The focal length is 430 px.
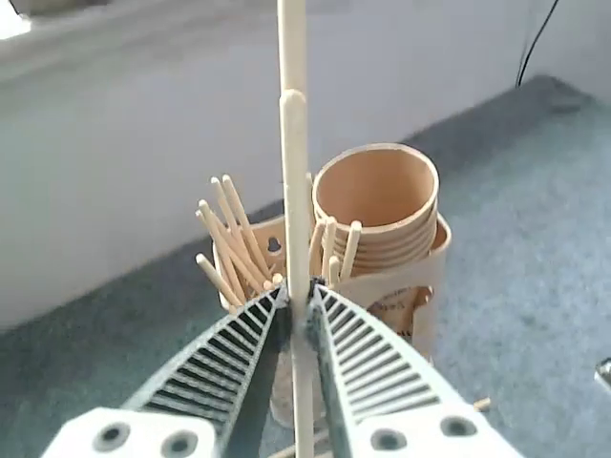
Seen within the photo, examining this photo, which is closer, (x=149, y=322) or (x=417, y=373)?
(x=417, y=373)

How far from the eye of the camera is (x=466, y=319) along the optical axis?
40.5 centimetres

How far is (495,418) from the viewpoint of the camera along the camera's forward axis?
0.34 meters

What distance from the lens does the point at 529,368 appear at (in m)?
0.36

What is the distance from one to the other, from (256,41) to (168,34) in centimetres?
9.0

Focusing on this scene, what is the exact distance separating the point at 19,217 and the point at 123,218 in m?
0.10

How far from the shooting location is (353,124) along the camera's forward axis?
1.889 feet

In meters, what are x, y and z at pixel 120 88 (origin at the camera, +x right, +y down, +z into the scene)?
(-0.171, -0.130, 0.401)

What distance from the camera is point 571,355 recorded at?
36.4cm

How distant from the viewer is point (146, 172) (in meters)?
0.46

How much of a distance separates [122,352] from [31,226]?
0.505 feet

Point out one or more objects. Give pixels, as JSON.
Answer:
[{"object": "chopstick", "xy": [296, 192]}]

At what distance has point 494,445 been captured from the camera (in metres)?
0.07

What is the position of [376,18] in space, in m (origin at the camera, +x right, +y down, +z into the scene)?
(0.084, -0.245, 0.505)

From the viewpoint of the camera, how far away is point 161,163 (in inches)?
18.24

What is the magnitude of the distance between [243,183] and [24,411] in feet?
1.05

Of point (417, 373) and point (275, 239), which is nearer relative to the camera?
point (417, 373)

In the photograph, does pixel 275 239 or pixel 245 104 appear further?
pixel 245 104
